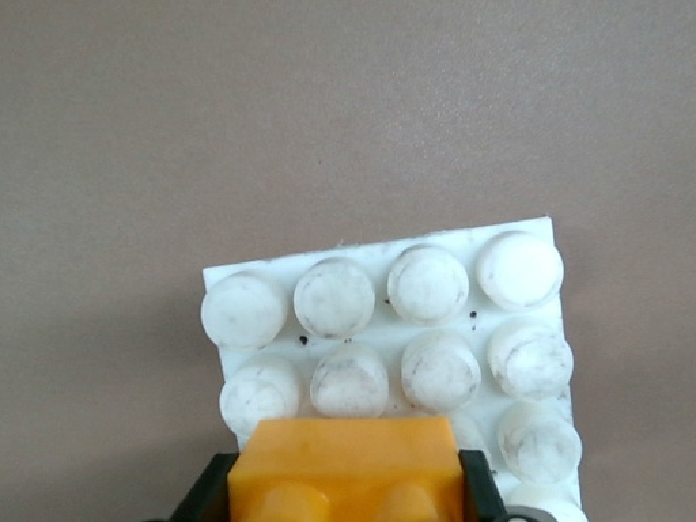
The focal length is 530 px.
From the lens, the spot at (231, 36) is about 19 cm away.
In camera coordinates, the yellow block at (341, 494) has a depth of 14 cm.
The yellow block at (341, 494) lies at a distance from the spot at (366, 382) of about 5 cm.
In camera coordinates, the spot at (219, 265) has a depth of 20 cm.
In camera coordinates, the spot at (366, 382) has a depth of 18 cm.
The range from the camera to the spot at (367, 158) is 19 cm.
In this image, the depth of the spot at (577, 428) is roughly 20 cm.
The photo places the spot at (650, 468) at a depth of 20 cm.
